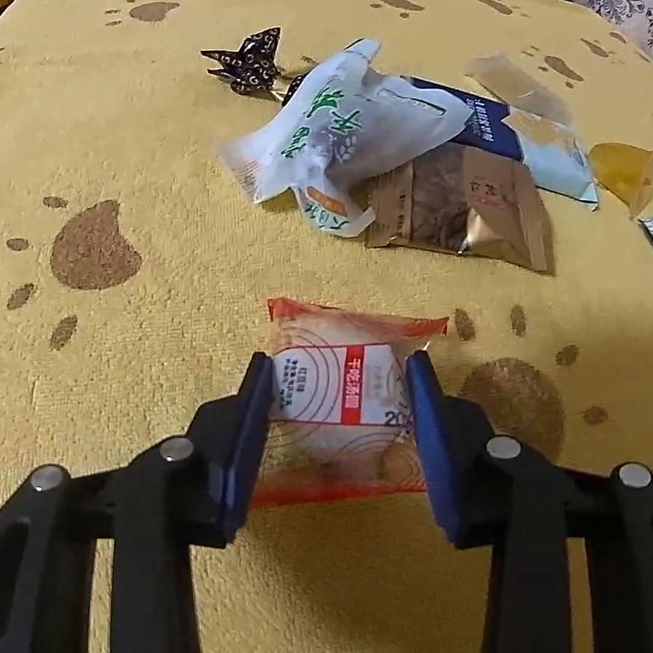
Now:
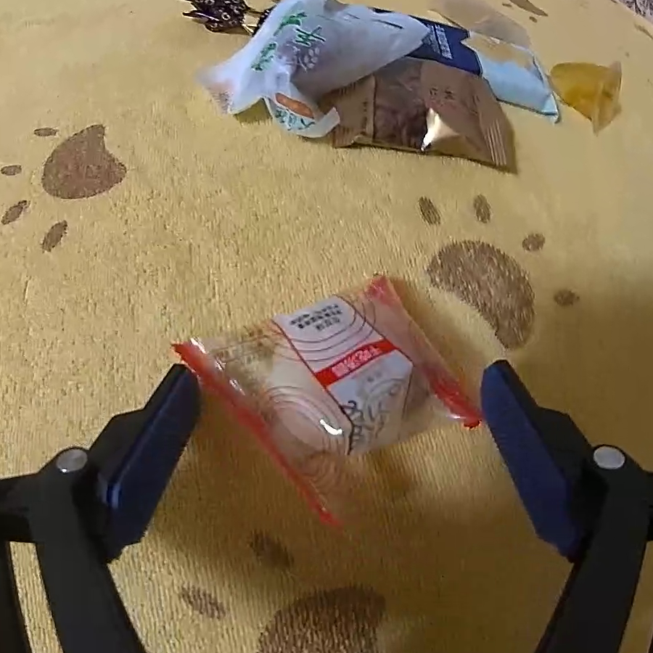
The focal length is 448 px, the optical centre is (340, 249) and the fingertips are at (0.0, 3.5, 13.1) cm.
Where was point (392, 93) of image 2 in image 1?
[432, 187]
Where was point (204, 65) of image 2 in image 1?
[229, 135]
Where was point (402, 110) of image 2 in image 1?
[442, 208]
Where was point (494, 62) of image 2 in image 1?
[535, 145]
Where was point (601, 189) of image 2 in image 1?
[636, 286]
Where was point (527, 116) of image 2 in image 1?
[565, 205]
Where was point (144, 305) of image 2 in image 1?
[160, 424]
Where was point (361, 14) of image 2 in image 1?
[400, 90]
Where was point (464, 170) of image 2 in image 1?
[502, 274]
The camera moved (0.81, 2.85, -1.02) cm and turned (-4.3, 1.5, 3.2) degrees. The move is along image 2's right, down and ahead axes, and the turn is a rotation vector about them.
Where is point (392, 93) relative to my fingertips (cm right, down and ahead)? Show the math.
Same point in image 1: (432, 187)
Lens distortion: too large to triangulate
Depth by eye ~ 19.2 cm
Right of the camera ~ 2.4 cm
Down from the camera ~ -7.1 cm
Offset = (right, down, depth) - fingertips = (2.4, -7.1, 19.2) - (0.0, 3.5, 13.1) = (2.4, -10.6, 6.1) cm
Between the fingers? no
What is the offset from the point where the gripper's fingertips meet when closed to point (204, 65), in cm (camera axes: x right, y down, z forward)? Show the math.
Same point in image 1: (229, 135)
Lens distortion: too large to triangulate
Depth by eye ~ 21.0 cm
Right of the camera ~ -7.0 cm
Down from the camera ~ -9.5 cm
Offset = (right, down, depth) - fingertips = (-7.0, -9.5, 21.0) - (0.0, 3.5, 13.1) = (-7.0, -13.0, 7.9) cm
Between the fingers? no
